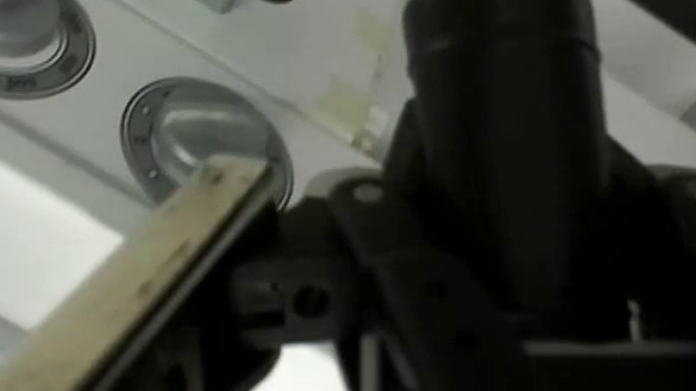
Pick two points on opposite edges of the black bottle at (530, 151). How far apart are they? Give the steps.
Actual size: about 2.8 cm
Edge pixels: (425, 163), (607, 143)
Size in the image = sqrt((607 - 425)^2 + (163 - 143)^2) = 183 px
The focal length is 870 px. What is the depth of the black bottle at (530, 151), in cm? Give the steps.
Depth = focal length * actual size / size in the image = 870 * 2.8 / 183 = 13.3 cm
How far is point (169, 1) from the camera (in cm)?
31.2
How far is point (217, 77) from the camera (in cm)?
29.6
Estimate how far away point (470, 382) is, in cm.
8.1
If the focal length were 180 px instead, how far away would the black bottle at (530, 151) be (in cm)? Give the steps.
Depth = focal length * actual size / size in the image = 180 * 2.8 / 183 = 2.8 cm
